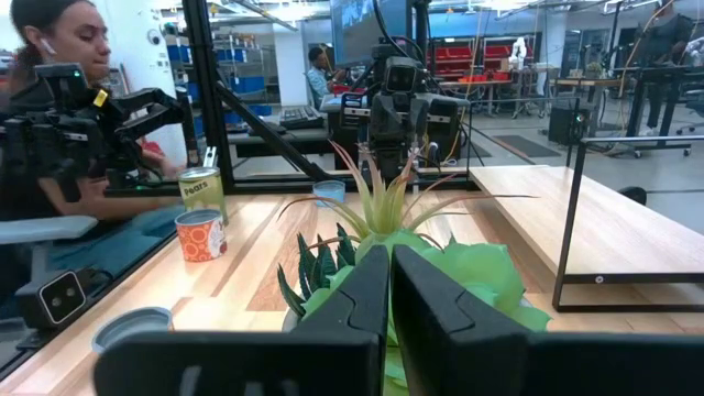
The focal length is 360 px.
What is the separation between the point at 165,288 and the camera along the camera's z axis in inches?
16.91

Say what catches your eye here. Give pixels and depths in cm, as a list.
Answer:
- table (253, 248): 52.4 cm

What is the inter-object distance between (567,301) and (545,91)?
367.9 centimetres

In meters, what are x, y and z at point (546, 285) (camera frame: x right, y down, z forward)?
(0.217, 0.097, 0.411)

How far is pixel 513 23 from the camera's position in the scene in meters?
3.383

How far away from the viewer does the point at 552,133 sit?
3.251 meters

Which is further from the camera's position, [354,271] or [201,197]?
[201,197]

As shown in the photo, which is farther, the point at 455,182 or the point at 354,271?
the point at 455,182

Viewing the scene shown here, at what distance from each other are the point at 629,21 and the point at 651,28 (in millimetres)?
180

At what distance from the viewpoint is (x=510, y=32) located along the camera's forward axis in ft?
11.166

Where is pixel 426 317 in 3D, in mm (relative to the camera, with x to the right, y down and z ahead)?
(13, 22, 69)

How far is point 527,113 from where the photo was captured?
3.534m

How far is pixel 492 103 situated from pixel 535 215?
3.383m

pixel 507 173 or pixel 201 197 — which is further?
pixel 507 173

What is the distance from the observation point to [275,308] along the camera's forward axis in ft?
1.270

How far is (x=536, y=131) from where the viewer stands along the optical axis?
10.981 feet

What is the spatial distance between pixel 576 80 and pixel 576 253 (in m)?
3.733

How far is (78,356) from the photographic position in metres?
0.326
